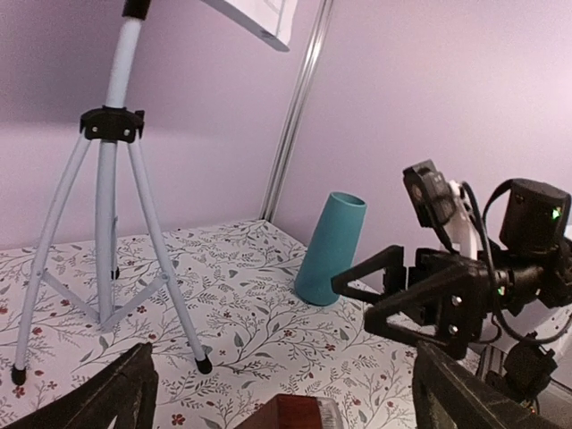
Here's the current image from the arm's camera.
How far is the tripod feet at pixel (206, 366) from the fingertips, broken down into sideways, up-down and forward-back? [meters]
Left: 0.102 m; down: 0.250 m; forward: 0.170 m.
